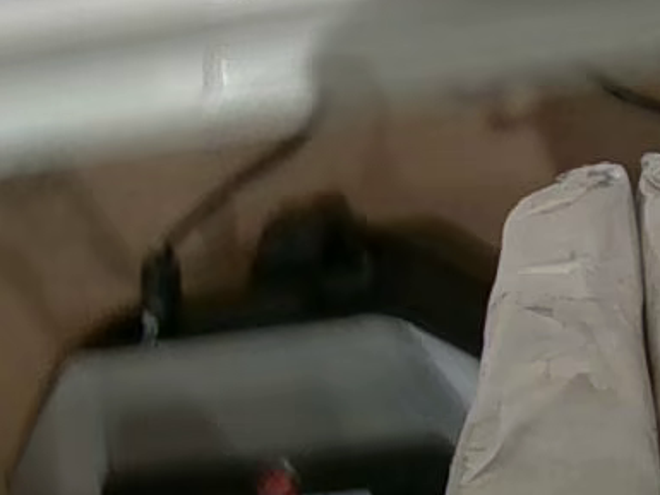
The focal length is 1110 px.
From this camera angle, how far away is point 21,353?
43.29 inches

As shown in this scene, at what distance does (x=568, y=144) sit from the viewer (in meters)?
0.871

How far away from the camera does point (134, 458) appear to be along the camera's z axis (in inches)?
31.28

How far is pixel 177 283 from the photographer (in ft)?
2.558

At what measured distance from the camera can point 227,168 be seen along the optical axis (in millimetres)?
960

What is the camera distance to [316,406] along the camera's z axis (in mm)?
738

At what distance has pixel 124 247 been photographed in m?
1.020

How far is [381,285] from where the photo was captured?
75.5 cm
